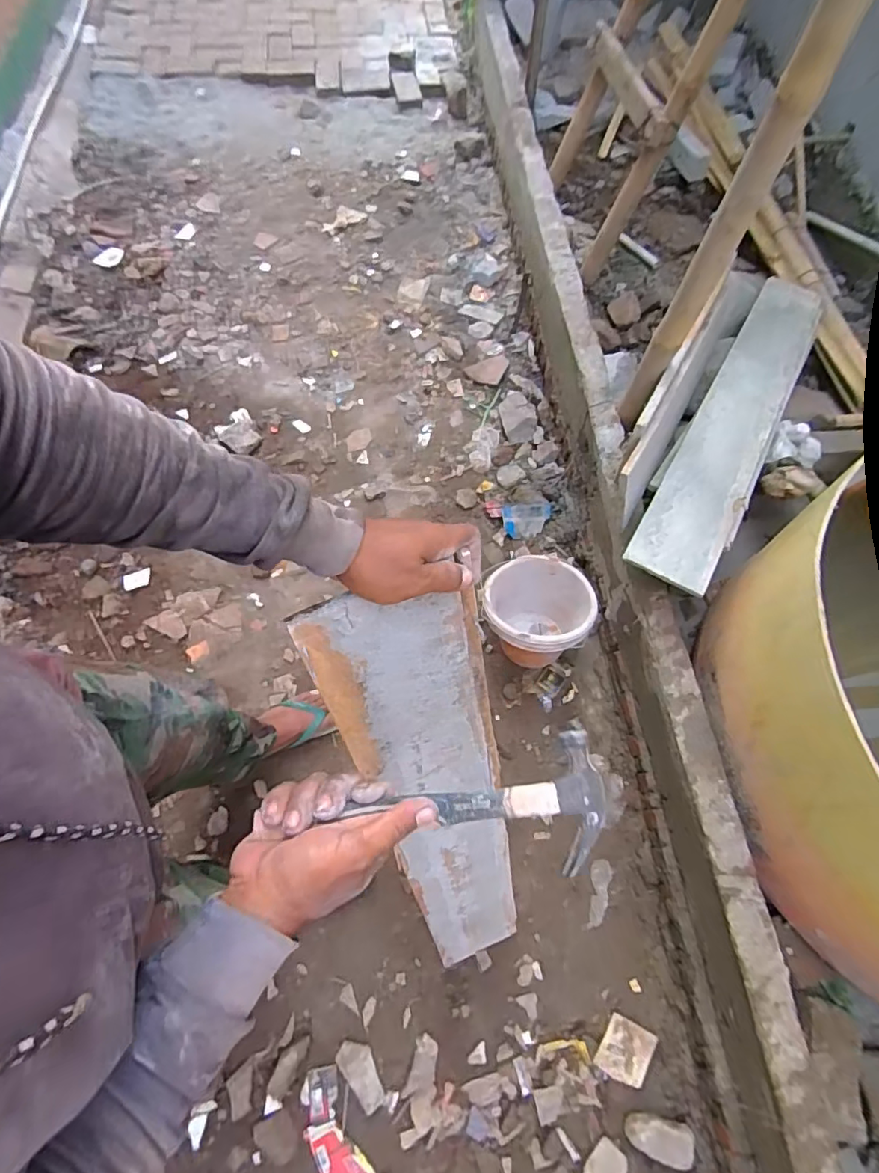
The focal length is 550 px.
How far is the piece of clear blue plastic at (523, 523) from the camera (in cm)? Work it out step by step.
Endpoints: (501, 515), (551, 515)
Actual size ≈ 14.2 cm
Apparent size = 551 − 501 = 50 px
Depth = focal length × actual size ÷ apparent size = 550 × 14.2 ÷ 50 = 156.2 cm
